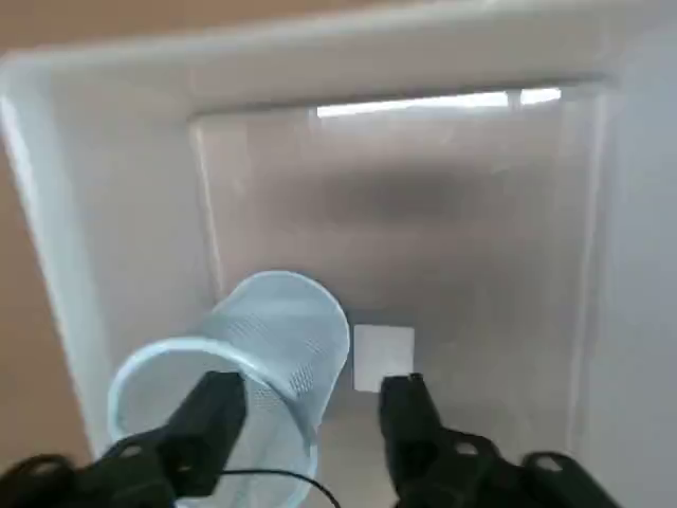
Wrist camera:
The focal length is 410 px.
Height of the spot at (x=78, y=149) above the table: 3.0 inches
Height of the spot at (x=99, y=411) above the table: 3.7 inches
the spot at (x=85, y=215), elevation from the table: 3.1 inches
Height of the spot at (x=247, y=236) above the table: 0.0 inches
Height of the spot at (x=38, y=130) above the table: 3.6 inches
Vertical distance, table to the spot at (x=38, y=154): 3.7 inches
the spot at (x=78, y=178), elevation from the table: 3.1 inches
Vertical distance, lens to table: 8.8 inches
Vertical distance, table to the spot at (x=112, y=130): 2.3 inches
